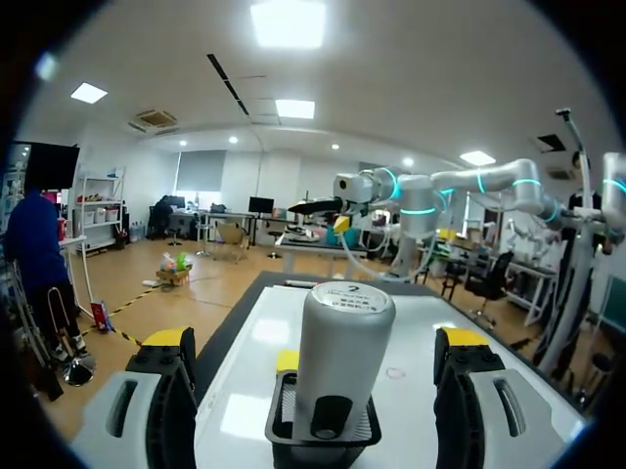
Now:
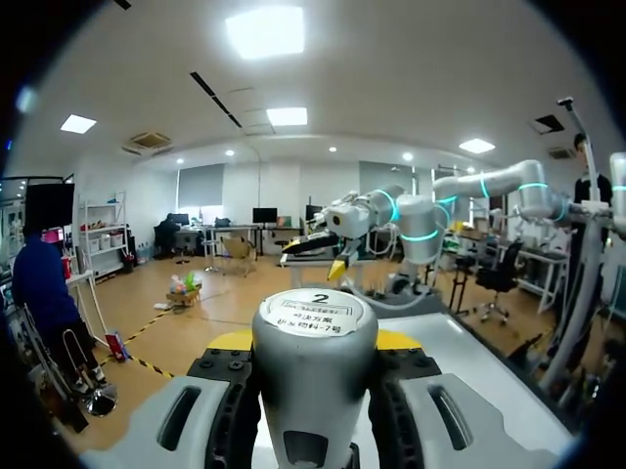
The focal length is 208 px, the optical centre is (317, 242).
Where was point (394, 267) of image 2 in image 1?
[385, 268]
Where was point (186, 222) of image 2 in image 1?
[182, 205]
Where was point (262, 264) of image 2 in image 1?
[253, 253]
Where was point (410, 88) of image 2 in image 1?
[418, 94]
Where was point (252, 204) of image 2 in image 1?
[250, 193]
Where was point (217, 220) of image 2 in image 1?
[213, 205]
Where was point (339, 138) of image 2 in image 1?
[342, 136]
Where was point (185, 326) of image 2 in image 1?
[171, 305]
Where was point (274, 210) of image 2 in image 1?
[270, 201]
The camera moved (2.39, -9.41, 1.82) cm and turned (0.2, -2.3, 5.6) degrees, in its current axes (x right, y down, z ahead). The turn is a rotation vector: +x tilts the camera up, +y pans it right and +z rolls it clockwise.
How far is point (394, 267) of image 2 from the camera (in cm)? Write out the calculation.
In image 1: (385, 268)
Lens distortion: small
Without the rotation = (385, 268) rotated by (-0.2, 2.3, -5.6) degrees = (397, 262)
Parallax in y = 262 − 267 = -5 px, too small to triangulate
Depth by eye ≈ 385.2 cm
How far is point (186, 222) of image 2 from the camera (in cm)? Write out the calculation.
In image 1: (182, 205)
Lens distortion: too large to triangulate
Depth by eye ≈ 467.7 cm
